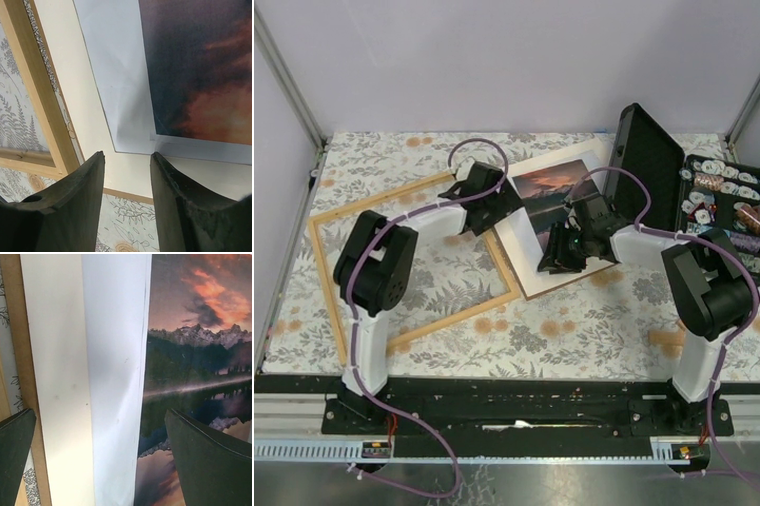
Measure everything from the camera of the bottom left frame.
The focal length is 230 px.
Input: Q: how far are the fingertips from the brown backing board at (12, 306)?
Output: About 8.4 centimeters.
